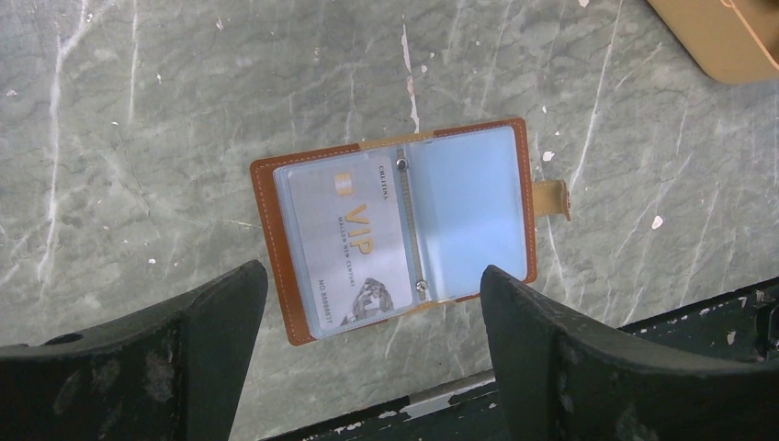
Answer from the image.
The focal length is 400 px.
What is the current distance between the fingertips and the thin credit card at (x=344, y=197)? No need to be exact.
68 mm, roughly.
